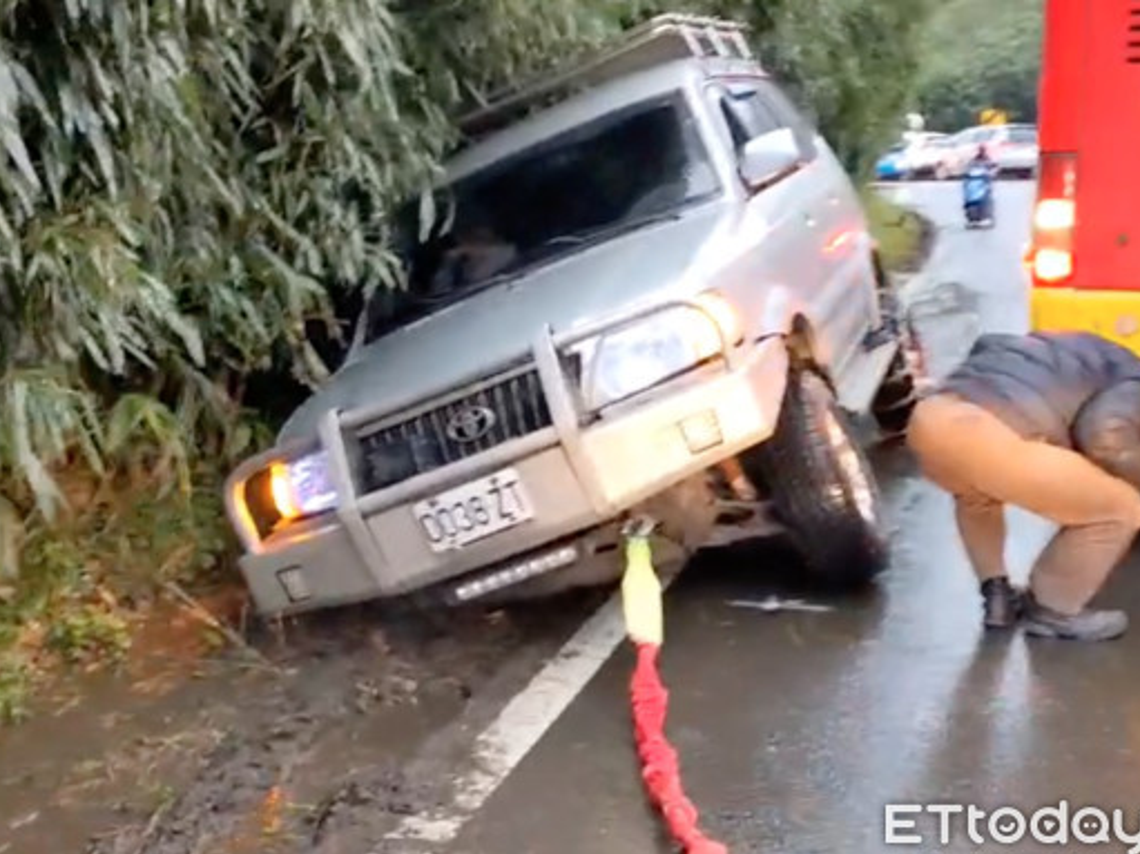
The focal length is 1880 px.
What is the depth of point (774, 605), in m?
6.352
